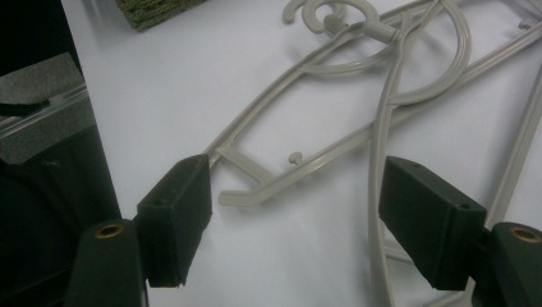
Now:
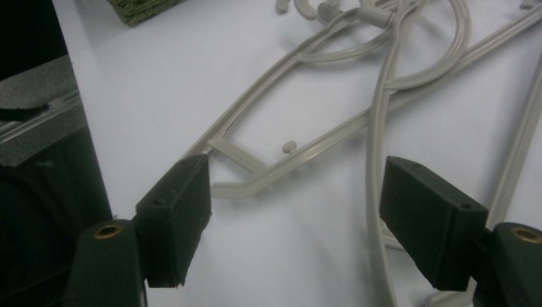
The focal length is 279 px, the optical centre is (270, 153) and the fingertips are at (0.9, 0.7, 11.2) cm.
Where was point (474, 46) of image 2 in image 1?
[475, 63]
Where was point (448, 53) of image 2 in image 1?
[449, 69]
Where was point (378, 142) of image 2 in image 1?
[381, 154]
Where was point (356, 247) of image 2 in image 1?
[357, 255]
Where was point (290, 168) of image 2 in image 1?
[296, 178]
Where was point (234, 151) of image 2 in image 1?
[241, 160]
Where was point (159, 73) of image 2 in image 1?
[167, 79]
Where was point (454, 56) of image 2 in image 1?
[455, 73]
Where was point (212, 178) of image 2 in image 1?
[219, 185]
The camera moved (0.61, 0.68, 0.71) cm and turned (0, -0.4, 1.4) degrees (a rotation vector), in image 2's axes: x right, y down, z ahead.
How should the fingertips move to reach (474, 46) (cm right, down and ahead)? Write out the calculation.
In image 1: (475, 63)
Lens distortion: small
Without the rotation = (475, 63) rotated by (0, 0.4, -1.4) degrees = (476, 58)
Parallax in y = 58 - 46 = 12 px
Pixels from centre = 58 - 153 = -95 px
Depth = (focal length * move down - pixels from centre * move ahead) / parallax = (279 * 0.68 - (-95) * 0.71) / 12 = (189.72 - (-67.45)) / 12 = 257.17 / 12 = 21.4 cm
Right of the camera: about 15.8 cm
Down from the camera: about -8.3 cm
Offset = (right, down, depth) - fingertips = (15.8, -8.3, 21.4) - (0.9, 0.7, 11.2) = (14.9, -9.0, 10.2) cm
Between the fingers? no
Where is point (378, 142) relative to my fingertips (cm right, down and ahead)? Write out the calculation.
In image 1: (381, 154)
Lens distortion: small
Without the rotation = (381, 154) rotated by (0, 0.4, -1.4) degrees = (383, 151)
Parallax in y = 151 - 142 = 9 px, too small to triangulate
Depth: about 18.2 cm
Right of the camera = (x - centre x) * depth / focal length = (378 - 270) * 18.2 / 279 = 7.0 cm
Down from the camera = (y - centre y) * depth / focal length = (142 - 153) * 18.2 / 279 = -0.7 cm
Offset = (right, down, depth) - fingertips = (7.0, -0.7, 18.2) - (0.9, 0.7, 11.2) = (6.1, -1.4, 7.0) cm
Between the fingers? no
